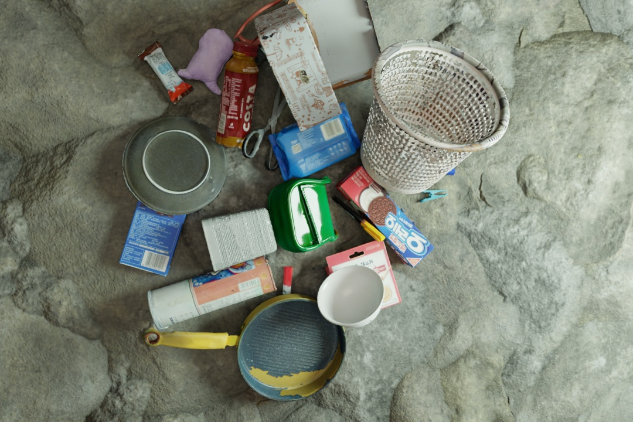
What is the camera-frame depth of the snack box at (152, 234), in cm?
94.7
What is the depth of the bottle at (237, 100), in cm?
91.8
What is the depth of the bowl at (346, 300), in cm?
93.1
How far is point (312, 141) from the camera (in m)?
0.94
